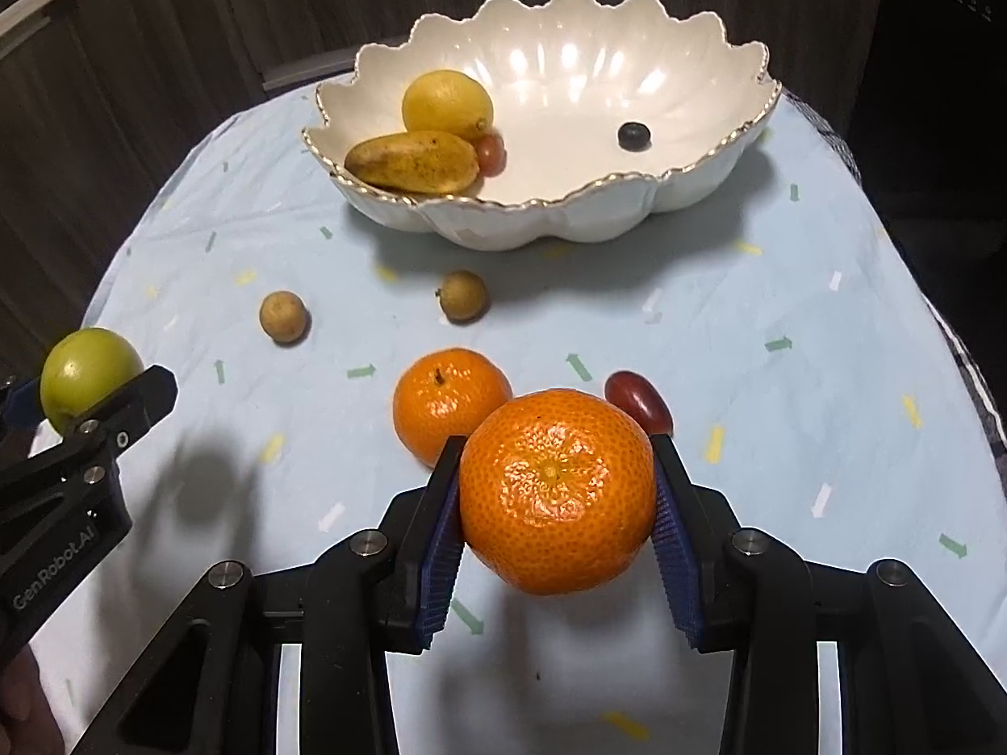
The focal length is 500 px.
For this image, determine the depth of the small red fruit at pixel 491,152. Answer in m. 0.288
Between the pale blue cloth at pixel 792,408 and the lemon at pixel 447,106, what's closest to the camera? pale blue cloth
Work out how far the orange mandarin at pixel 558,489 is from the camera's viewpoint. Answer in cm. 8.9
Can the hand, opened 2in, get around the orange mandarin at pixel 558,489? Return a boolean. true
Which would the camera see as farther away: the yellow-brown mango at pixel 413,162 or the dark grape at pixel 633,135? dark grape
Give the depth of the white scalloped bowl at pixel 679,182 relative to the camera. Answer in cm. 20.5
